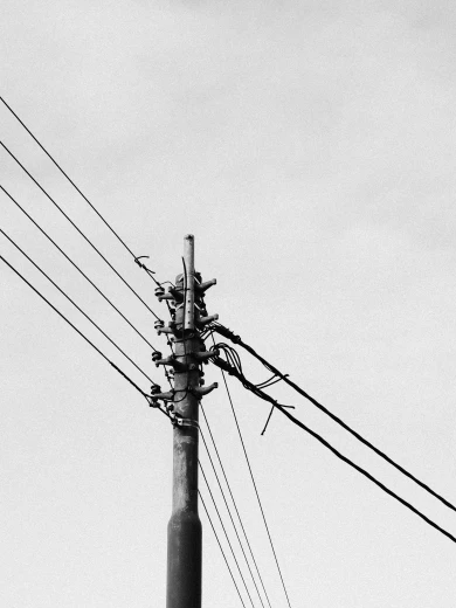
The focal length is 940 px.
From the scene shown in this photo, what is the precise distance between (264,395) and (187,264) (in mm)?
1945

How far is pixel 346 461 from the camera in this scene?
11156 millimetres

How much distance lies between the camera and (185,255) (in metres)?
10.6

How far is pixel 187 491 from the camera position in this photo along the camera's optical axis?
9.17 m

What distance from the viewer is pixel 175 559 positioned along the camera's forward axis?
29.1 feet

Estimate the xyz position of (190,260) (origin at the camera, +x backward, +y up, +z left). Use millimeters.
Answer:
(-10571, 494, 428)

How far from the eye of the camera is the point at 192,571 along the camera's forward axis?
29.0 ft

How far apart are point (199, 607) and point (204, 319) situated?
308cm

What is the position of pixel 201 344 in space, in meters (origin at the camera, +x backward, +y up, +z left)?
(-10.27, -0.44, 0.29)

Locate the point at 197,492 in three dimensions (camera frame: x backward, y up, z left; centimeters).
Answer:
(-922, -186, 30)

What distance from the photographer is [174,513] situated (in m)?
9.10

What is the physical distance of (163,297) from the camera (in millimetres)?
10457

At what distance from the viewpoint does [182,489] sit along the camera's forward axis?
30.2ft

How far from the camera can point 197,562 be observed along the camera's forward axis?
889 cm
